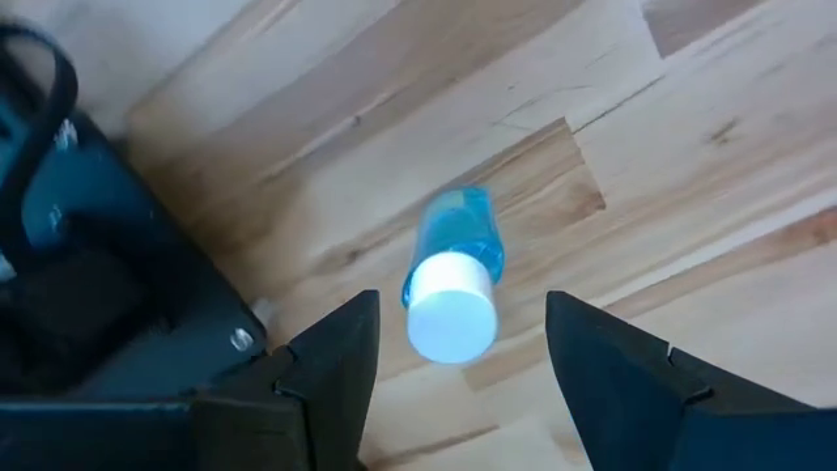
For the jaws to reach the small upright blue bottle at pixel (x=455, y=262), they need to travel 0.1 centimeters to the left, 1.3 centimeters up and 0.4 centimeters forward.
